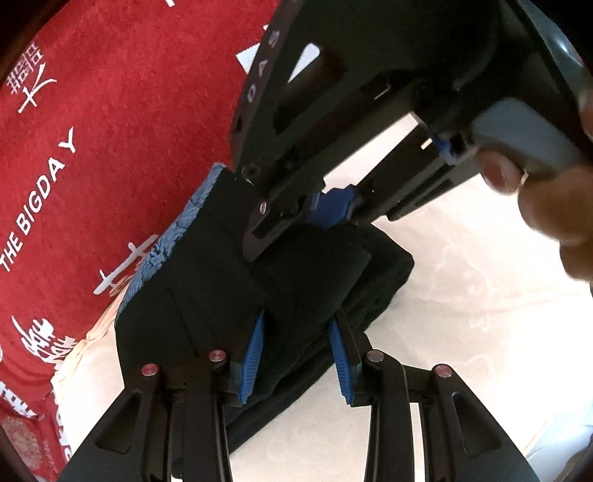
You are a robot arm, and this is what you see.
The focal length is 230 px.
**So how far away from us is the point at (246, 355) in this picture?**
3.1 in

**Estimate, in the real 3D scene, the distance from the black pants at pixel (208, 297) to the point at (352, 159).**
9.1 in

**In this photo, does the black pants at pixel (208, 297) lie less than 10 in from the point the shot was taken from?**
yes

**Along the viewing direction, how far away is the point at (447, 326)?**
5.9 in

